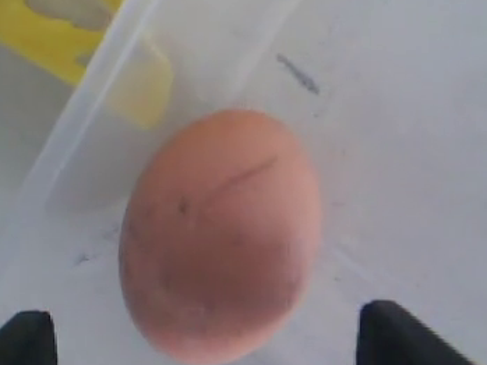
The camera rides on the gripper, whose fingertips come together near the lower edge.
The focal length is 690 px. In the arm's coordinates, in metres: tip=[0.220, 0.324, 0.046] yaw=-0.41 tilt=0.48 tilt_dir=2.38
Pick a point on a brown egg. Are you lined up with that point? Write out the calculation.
Brown egg: pixel (221, 234)
Spot straight below the gripper: (251, 312)
Gap right in the image ≈ -0.007 m
Gap up in the image ≈ 0.016 m
Image right, in the arm's axes = (cos(yaw), sin(yaw)) = (cos(-0.41), sin(-0.41)) = (0.917, -0.399)
Image up, in the arm's axes = (-sin(yaw), cos(yaw)) = (0.399, 0.917)
Move = gap right · image right + gap up · image up = -0.007 · (0.917, -0.399) + 0.016 · (0.399, 0.917) = (0.000, 0.017) m
Target = tip + move = (0.220, 0.324) + (0.000, 0.017) = (0.220, 0.341) m
Distance to move = √(0.000² + 0.017²) = 0.017 m
Lined up (within 0.02 m)? 0.017 < 0.02, so yes
